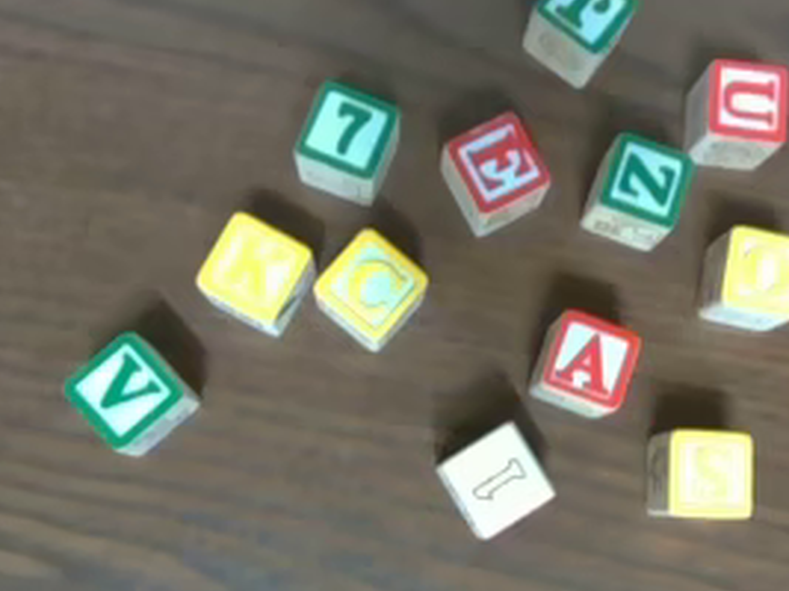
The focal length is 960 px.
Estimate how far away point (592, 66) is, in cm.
36.5
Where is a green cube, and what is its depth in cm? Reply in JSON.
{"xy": [128, 391], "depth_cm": 32.2}
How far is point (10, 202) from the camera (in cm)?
35.5
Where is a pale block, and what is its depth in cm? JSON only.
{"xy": [497, 480], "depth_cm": 33.1}
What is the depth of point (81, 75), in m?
0.363
